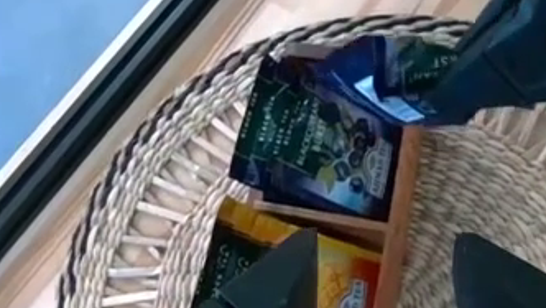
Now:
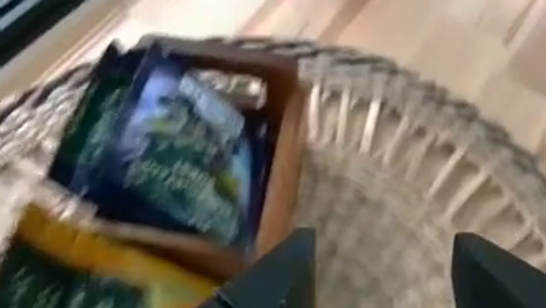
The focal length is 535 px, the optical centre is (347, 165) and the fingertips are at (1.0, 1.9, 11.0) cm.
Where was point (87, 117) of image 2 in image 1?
[253, 122]
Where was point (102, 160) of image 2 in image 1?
[267, 156]
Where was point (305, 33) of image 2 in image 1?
[423, 4]
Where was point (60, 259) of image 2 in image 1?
[247, 236]
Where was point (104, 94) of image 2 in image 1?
[262, 101]
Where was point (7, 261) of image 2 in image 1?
[214, 237]
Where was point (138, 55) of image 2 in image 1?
[287, 65]
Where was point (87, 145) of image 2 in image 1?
[256, 144]
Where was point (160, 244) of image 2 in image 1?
[313, 219]
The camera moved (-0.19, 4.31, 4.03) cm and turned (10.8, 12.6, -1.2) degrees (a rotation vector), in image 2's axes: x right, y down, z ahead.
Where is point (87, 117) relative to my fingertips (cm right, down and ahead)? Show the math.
Match in image 1: (253, 122)
Lens distortion: small
With the camera's turn undone = (253, 122) rotated by (-10.8, -12.6, 1.2) degrees = (124, 221)
Disparity in y = 221 - 117 = 104 px
Pixels from centre = 221 - 165 = 56 px
Depth = (focal length · move down - pixels from centre · move ahead) / disparity = (535 · 4.31 - 56 · 4.03) / 104 = (2305.85 - 225.68) / 104 = 2080.17 / 104 = 20.0 cm
Right of the camera = (x - centre x) · depth / focal length = (87 - 347) · 20.0 / 535 = -9.7 cm
Down from the camera = (y - centre y) · depth / focal length = (117 - 165) · 20.0 / 535 = -1.8 cm
From the fingertips = (right, down, depth) - fingertips = (-9.7, -1.8, 20.0) - (1.0, 1.9, 11.0) = (-10.7, -3.7, 9.0) cm
Between the fingers? no
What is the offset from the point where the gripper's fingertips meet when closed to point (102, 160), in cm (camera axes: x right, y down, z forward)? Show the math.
Match in image 1: (267, 156)
Lens distortion: small
With the camera's turn undone = (267, 156) rotated by (-10.8, -12.6, 1.2) degrees = (137, 258)
Disparity in y = 258 - 160 = 98 px
Pixels from centre = 258 - 165 = 93 px
Depth = (focal length · move down - pixels from centre · move ahead) / disparity = (535 · 4.31 - 93 · 4.03) / 98 = (2305.85 - 374.79) / 98 = 1931.06 / 98 = 19.7 cm
Right of the camera = (x - centre x) · depth / focal length = (102 - 347) · 19.7 / 535 = -9.0 cm
Down from the camera = (y - centre y) · depth / focal length = (160 - 165) · 19.7 / 535 = -0.2 cm
From the fingertips = (right, down, depth) - fingertips = (-9.0, -0.2, 19.7) - (1.0, 1.9, 11.0) = (-10.0, -2.1, 8.7) cm
Between the fingers? no
